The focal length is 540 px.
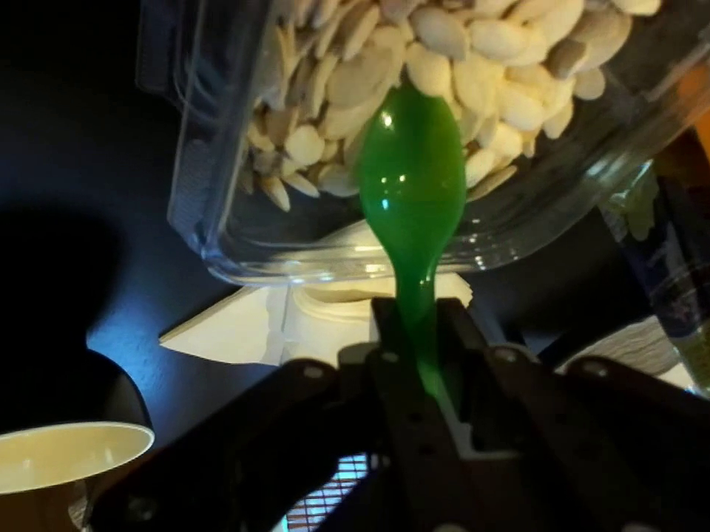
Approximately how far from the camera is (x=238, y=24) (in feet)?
0.387

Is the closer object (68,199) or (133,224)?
(68,199)

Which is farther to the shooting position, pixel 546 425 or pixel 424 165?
pixel 424 165

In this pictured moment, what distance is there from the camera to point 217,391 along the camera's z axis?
475 mm

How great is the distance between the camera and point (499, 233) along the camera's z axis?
7.88 inches

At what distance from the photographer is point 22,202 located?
0.212 meters

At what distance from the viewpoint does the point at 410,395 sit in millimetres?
105

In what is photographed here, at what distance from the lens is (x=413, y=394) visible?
0.105 metres

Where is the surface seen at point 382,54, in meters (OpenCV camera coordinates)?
(0.007, -0.055, 0.142)

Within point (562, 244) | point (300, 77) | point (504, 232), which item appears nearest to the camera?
point (300, 77)

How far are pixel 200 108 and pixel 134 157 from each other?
93 millimetres

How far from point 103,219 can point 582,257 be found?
0.368 meters

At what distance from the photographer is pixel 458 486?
7.8 centimetres

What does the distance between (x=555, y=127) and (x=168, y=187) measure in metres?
0.154

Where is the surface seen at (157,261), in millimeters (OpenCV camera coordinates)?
(-103, -2, 276)

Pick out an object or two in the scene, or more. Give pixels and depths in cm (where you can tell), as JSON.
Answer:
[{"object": "pale seeds", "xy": [495, 67], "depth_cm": 15.4}, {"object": "green spoon", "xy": [413, 174], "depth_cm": 15.2}, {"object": "clear rectangular container", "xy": [303, 272]}]

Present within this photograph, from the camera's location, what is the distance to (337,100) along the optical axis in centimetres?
14.7

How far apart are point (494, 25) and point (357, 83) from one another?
0.038 meters
